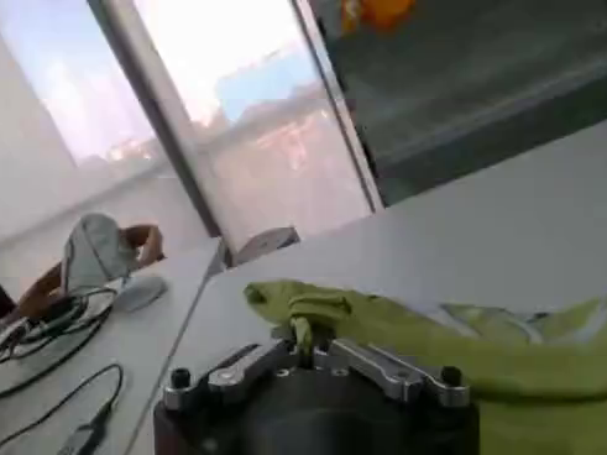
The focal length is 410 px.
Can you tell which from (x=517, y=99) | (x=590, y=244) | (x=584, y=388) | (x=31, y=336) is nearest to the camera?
(x=584, y=388)

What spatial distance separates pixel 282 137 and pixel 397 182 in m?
0.50

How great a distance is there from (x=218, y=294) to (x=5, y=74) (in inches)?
65.56

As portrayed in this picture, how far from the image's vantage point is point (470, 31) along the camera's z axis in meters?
1.36

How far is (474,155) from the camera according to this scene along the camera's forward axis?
146.5 cm

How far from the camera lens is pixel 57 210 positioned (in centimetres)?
183.0

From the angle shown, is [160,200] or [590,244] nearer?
[590,244]

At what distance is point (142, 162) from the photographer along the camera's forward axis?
1.75 m

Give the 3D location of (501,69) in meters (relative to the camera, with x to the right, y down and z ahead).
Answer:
(0.658, -0.526, 1.405)

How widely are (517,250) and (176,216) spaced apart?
64.66 inches

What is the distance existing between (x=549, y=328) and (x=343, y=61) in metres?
1.26

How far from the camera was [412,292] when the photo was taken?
0.42 meters

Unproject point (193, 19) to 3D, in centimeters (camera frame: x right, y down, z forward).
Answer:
(-42.0, -79.2, 153.2)

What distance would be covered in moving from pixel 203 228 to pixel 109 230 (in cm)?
46.0

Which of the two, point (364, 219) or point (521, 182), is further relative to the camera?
point (364, 219)

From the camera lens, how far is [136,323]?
63.3cm

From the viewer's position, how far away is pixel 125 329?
0.63 metres

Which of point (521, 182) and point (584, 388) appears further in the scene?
point (521, 182)

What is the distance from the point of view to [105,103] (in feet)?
5.43

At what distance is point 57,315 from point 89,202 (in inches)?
47.82

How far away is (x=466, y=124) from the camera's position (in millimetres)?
1108

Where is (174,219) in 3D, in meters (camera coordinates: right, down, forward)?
(-0.594, -0.036, 1.850)

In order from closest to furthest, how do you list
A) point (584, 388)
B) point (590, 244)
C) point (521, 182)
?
1. point (584, 388)
2. point (590, 244)
3. point (521, 182)
